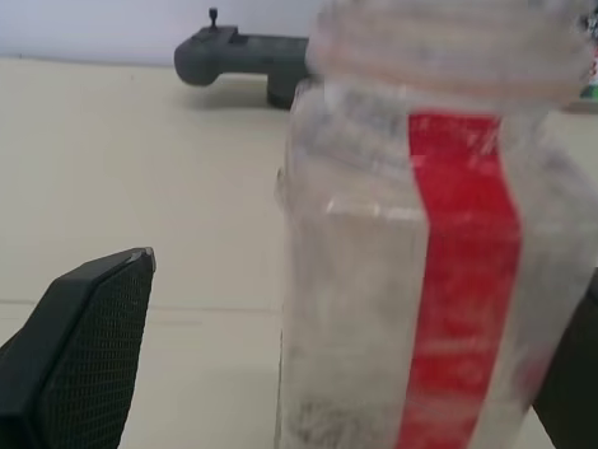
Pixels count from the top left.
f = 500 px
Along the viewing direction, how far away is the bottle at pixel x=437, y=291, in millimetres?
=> Approximately 64 millimetres.
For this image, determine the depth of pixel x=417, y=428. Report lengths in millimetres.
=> Maybe 76 millimetres.
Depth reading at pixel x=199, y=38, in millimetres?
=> 442 millimetres from the camera.
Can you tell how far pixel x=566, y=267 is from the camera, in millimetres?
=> Depth: 68 millimetres.
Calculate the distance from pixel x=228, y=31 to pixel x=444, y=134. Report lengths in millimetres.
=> Estimated: 438 millimetres.
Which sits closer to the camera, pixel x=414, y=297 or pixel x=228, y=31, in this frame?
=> Pixel x=414, y=297, by the look of it.
